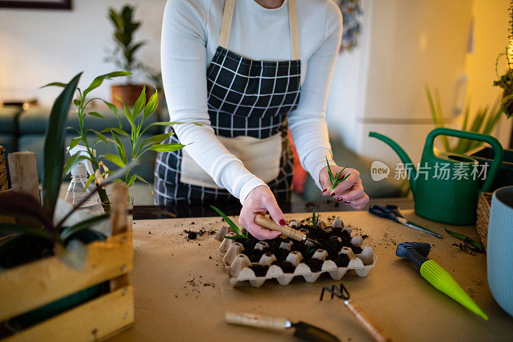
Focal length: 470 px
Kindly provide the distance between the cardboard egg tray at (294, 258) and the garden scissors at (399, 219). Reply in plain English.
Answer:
The garden scissors at (399, 219) lies at a distance from the cardboard egg tray at (294, 258) of about 14.8 in.
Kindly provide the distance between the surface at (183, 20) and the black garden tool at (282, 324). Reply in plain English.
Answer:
The black garden tool at (282, 324) lies at a distance from the surface at (183, 20) of about 27.3 in.
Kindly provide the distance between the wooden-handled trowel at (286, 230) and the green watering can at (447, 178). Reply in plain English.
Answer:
The green watering can at (447, 178) lies at a distance from the wooden-handled trowel at (286, 230) of about 17.9 in.
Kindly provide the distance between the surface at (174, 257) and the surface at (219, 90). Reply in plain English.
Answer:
The surface at (219, 90) lies at a distance from the surface at (174, 257) of about 19.0 in.
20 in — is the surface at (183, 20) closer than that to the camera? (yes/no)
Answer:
No.
